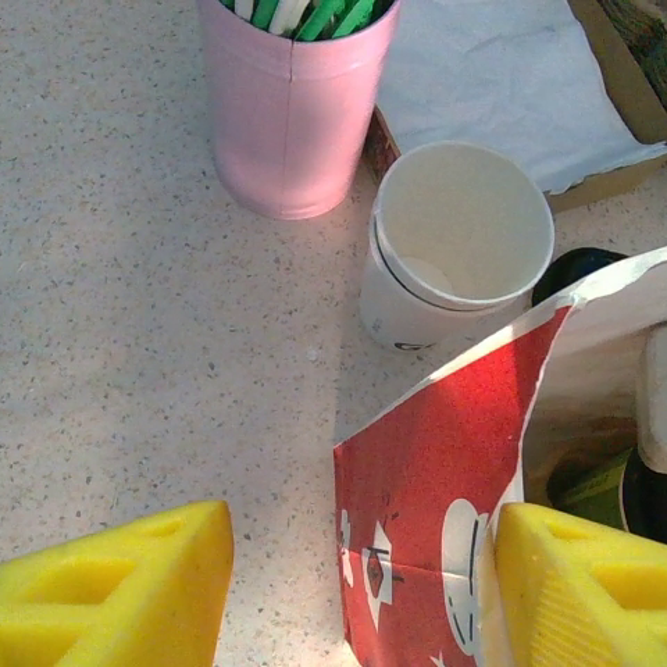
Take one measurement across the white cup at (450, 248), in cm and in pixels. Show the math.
True span: about 8.5 cm
Opposite edges: (370, 238), (547, 262)
Apparent span = sqrt((547 - 370)^2 + (262 - 238)^2) = 179 px
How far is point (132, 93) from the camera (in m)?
0.395
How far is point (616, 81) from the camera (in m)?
0.426
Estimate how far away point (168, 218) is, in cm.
36.9
